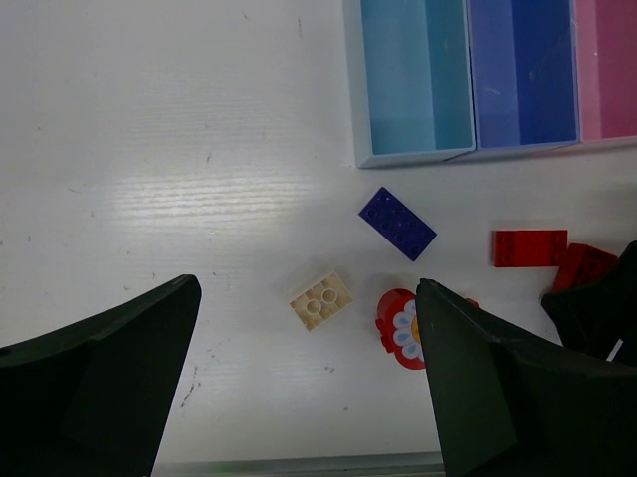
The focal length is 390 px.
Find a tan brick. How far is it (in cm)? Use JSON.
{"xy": [320, 300], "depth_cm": 32.2}
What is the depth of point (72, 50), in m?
0.317
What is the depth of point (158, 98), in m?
0.323
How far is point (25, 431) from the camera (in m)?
0.066
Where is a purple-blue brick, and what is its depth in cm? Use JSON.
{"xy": [397, 224], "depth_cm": 33.2}
